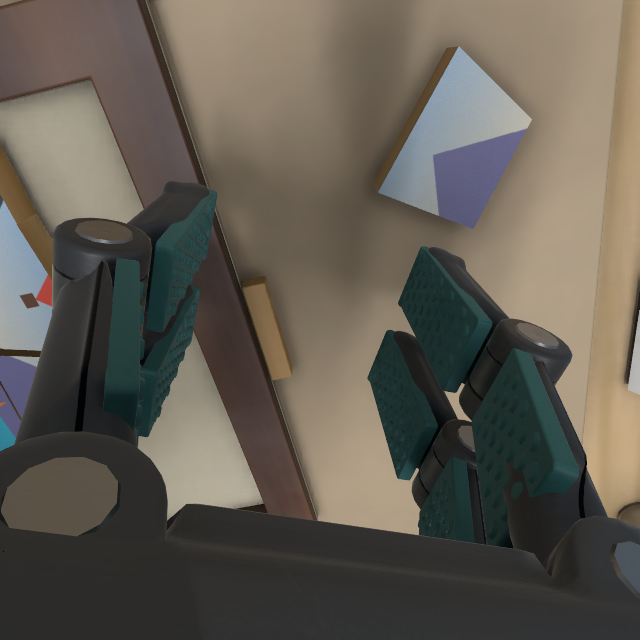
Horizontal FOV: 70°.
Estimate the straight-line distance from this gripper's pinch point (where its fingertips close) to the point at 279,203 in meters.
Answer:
0.074

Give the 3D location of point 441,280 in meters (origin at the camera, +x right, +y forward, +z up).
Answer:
(0.031, 0.118, 0.010)

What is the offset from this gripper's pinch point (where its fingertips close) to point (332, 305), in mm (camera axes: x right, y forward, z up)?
(11, 79, 6)

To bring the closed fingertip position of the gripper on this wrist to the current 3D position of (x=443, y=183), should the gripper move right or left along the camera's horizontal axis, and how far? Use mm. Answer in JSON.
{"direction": "right", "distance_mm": 50}

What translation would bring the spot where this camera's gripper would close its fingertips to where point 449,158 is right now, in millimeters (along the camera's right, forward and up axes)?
(51, 34, 58)

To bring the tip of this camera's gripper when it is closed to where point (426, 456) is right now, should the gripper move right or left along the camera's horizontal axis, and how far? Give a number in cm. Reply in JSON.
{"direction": "right", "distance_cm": 3.3}

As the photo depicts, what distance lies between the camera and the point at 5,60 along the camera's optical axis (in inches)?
5.73

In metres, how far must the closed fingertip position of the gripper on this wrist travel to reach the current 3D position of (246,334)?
0.074

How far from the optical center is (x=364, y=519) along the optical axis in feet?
0.923

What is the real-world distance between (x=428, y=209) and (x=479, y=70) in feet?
0.156

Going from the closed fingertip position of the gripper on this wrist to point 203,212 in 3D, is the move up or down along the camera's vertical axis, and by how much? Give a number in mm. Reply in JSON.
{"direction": "up", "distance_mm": 26}

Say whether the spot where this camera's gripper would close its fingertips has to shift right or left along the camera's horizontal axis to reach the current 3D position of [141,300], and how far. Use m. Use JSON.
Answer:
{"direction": "left", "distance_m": 0.028}

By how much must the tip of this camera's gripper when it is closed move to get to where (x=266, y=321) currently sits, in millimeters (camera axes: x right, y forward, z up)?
(-18, 72, -1)

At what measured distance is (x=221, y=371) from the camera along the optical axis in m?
0.207

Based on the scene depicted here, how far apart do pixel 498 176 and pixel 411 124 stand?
37 millimetres

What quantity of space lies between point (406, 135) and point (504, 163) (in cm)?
3.7

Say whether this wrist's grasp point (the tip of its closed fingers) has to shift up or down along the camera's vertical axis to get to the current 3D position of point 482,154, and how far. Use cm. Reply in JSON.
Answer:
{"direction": "up", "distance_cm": 5.9}

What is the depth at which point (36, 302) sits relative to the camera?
17.9 centimetres

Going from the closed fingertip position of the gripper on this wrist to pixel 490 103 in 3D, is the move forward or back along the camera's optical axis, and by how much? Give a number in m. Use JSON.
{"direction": "forward", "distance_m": 0.026}

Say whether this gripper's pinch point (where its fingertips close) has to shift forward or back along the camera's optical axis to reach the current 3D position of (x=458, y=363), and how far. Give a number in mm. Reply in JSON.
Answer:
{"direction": "back", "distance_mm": 26}
